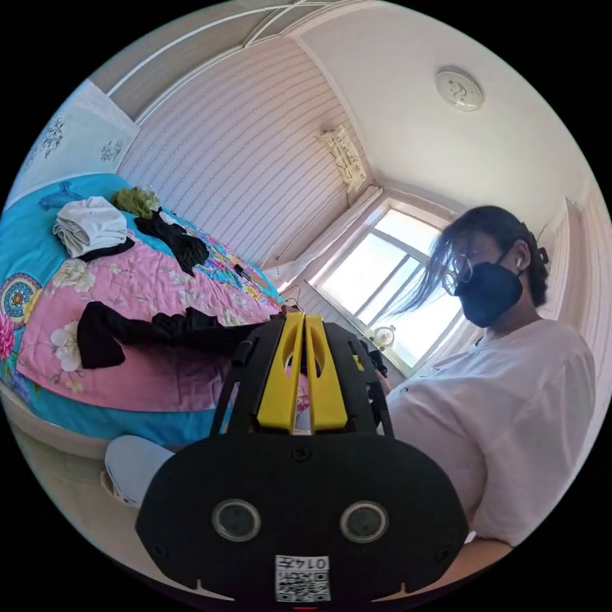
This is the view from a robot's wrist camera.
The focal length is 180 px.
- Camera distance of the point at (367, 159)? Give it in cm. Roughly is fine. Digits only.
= 246
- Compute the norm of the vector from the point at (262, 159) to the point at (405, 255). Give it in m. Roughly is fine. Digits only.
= 2.47
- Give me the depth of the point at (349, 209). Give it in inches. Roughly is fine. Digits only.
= 113
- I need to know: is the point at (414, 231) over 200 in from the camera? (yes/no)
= No
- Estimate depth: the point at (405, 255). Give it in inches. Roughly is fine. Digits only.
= 101
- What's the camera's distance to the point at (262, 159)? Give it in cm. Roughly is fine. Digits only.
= 166
